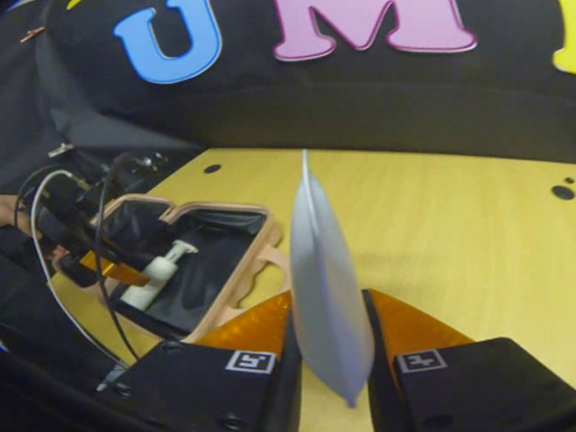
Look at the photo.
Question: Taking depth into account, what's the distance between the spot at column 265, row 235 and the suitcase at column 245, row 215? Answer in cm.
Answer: about 7.4 centimeters

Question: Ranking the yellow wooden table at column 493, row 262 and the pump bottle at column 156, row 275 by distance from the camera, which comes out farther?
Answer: the pump bottle

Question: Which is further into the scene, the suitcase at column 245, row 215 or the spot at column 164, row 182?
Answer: the spot at column 164, row 182

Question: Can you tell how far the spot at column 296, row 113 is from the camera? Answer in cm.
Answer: about 58.6 centimeters

